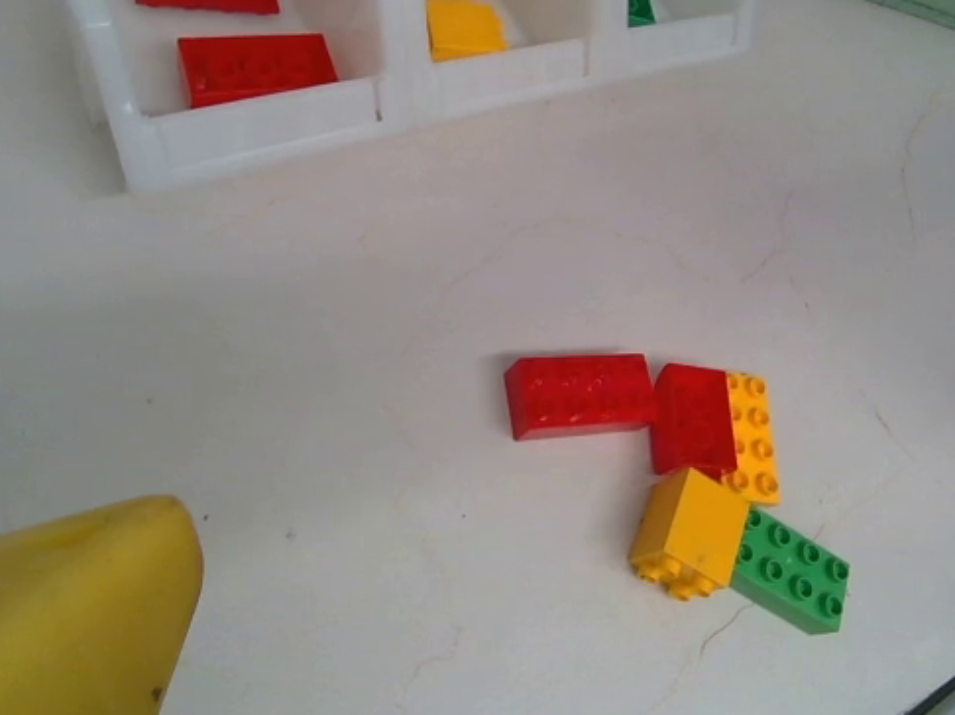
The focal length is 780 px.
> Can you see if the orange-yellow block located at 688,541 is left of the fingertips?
no
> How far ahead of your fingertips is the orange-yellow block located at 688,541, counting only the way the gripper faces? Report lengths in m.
0.159
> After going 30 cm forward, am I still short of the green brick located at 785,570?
no
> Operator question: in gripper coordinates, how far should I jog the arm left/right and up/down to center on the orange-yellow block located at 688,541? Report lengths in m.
right 0.046; down 0.169
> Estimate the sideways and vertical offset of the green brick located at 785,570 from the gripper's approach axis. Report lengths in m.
right 0.090; down 0.197
